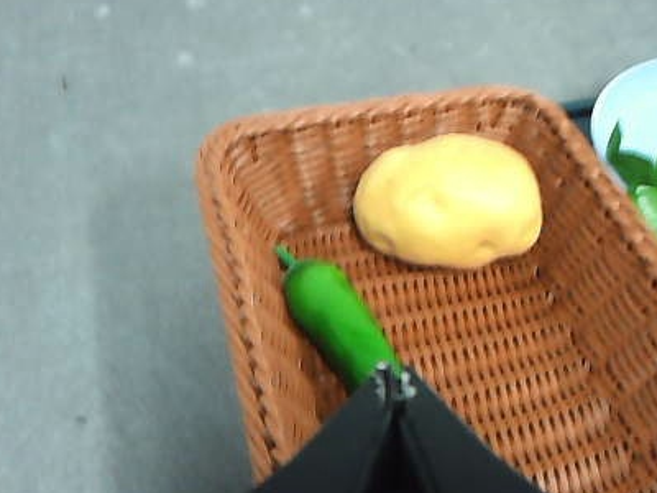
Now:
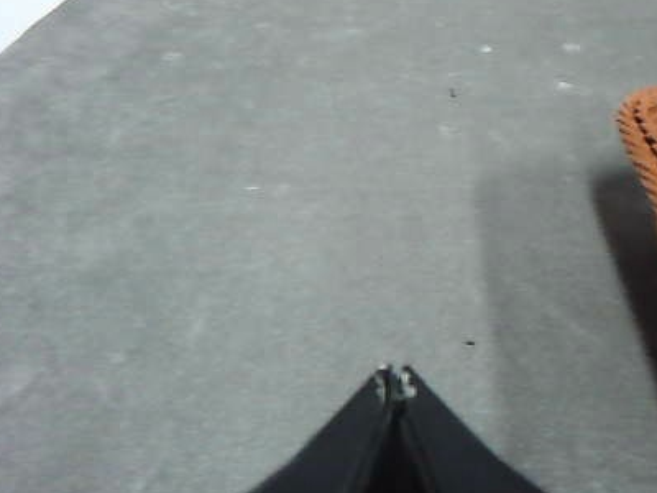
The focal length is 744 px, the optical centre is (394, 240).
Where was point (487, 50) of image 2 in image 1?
[104, 12]
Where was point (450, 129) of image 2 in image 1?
[62, 138]
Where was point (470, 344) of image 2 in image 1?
[81, 421]
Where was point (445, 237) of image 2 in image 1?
[57, 292]
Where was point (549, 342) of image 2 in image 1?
[157, 401]
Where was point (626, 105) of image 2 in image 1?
[205, 151]
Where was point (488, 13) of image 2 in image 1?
out of view
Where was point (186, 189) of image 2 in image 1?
out of view
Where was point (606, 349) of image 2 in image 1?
[208, 395]
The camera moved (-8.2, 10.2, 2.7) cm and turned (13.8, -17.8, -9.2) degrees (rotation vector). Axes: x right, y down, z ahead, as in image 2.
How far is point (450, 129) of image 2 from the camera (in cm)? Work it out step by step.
Match in image 1: (62, 138)
Lens distortion: small
Corrected for the turn = (62, 138) rotated by (-13.8, 17.8, 9.2) degrees = (319, 290)
Disparity in y = 290 - 129 = 161 px
Pixels from centre = 290 - 240 = 50 px
Depth = (focal length · move down - pixels from centre · move ahead) / disparity = (744 · 10.2 - 50 · 2.7) / 161 = (7588.8 - 135) / 161 = 7453.8 / 161 = 46.3 cm
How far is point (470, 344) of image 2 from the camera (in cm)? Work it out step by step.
Match in image 1: (81, 421)
Lens distortion: small
Corrected for the turn = (81, 421) rotated by (-13.8, 17.8, 9.2) degrees = (276, 566)
Disparity in y = 566 - 344 = 222 px
Pixels from centre = 566 - 240 = 326 px
Depth = (focal length · move down - pixels from centre · move ahead) / disparity = (744 · 10.2 - 326 · 2.7) / 222 = (7588.8 - 880.2) / 222 = 6708.6 / 222 = 30.2 cm
